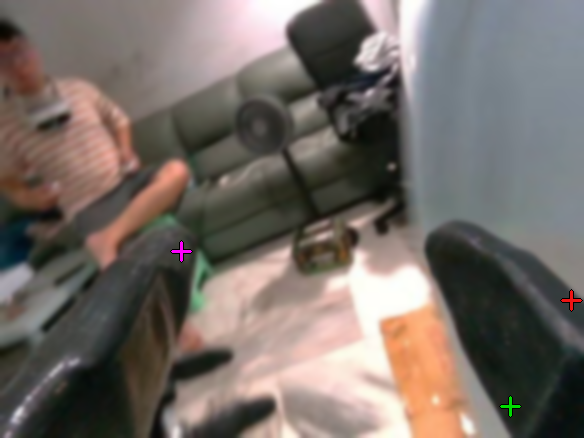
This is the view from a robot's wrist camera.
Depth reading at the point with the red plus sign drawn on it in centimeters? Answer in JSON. {"result_cm": 6.3}
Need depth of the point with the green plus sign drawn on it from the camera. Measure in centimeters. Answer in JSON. {"result_cm": 7.1}
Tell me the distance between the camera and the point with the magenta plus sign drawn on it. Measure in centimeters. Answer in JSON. {"result_cm": 8.4}
